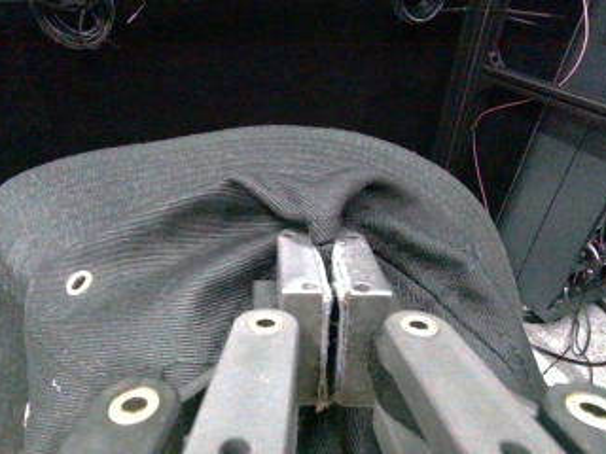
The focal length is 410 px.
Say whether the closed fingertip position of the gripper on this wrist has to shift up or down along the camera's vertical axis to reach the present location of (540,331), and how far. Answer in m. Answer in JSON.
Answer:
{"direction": "down", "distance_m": 0.339}

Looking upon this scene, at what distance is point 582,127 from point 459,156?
1.114 feet

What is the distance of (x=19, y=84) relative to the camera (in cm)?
80.8

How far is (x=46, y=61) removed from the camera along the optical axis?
80.8cm

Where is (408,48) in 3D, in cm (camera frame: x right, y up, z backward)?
(29.9, 51.3, -119.8)

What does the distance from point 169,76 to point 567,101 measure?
0.979 metres

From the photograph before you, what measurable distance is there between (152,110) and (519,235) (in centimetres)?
114.4

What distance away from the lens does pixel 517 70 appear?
1.202 m

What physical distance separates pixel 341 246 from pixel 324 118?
114.7 cm

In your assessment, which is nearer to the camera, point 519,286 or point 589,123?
point 589,123

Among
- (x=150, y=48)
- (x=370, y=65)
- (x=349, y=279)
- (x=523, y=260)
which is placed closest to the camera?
(x=349, y=279)

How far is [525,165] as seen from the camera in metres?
1.249

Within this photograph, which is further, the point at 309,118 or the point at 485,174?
the point at 485,174

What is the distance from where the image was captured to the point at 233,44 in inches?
38.11

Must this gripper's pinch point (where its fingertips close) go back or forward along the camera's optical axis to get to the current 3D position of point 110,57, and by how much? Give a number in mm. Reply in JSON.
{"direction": "forward", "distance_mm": 747}

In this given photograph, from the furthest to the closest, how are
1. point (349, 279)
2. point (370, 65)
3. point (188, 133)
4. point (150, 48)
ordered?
1. point (370, 65)
2. point (188, 133)
3. point (150, 48)
4. point (349, 279)

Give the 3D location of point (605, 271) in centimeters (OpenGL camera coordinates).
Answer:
(98.8, -14.6, -141.0)

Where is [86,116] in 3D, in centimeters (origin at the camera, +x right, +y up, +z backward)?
(-49.1, 25.1, -89.8)

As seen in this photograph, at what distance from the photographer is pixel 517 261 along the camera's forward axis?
1.369 m

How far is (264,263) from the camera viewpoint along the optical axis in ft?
0.352

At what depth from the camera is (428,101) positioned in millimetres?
1332

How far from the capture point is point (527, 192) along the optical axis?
4.168 feet

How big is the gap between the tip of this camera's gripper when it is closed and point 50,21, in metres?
0.893

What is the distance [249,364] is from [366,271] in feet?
0.115

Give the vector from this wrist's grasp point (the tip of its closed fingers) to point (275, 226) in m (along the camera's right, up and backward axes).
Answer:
(-0.009, 0.007, -0.003)

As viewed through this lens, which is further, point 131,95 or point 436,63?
point 436,63

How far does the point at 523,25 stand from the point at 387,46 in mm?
365
